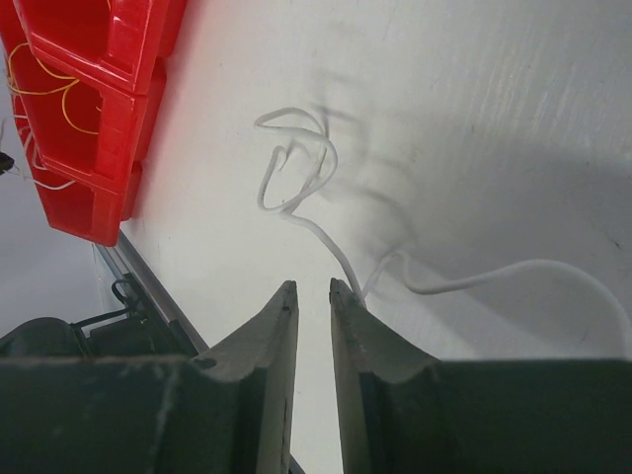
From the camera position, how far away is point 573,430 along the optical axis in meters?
0.030

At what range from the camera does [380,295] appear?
0.547 ft

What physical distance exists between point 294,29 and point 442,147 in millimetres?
91

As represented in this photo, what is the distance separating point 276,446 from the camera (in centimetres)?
6.7

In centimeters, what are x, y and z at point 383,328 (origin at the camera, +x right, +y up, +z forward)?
(1.7, -2.1, 9.6)

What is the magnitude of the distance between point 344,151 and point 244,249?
114 millimetres

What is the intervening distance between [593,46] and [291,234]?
147 millimetres

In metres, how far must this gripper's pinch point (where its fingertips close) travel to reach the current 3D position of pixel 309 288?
0.057

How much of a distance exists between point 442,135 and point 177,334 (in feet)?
1.177

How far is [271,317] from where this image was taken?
104 millimetres

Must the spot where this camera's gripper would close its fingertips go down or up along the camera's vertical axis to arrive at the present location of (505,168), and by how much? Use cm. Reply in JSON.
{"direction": "up", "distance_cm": 4.0}

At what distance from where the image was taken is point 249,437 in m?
0.055

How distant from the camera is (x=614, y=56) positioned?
0.296 ft

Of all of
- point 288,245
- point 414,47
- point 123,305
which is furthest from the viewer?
point 123,305

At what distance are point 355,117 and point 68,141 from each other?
0.936 feet

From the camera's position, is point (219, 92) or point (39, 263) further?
point (39, 263)

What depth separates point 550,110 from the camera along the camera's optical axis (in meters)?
0.102

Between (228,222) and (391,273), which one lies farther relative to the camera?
(228,222)

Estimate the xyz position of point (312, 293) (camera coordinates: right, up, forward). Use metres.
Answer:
(-0.002, -0.027, 0.205)

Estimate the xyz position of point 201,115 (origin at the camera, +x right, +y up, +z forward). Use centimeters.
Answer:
(-7.7, 8.5, 25.5)

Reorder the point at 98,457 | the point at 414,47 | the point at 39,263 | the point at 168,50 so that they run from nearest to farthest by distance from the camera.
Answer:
the point at 98,457, the point at 414,47, the point at 168,50, the point at 39,263

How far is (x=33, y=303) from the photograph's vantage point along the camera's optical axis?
661 mm

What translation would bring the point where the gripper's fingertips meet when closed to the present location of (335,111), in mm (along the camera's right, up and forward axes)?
(9, 73, 13)

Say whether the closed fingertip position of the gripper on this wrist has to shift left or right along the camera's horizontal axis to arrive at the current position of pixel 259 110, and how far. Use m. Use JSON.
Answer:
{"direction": "left", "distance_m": 0.029}

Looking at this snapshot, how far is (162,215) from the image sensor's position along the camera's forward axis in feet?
1.180

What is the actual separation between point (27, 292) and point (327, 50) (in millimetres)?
716

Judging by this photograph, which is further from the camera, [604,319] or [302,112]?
[302,112]
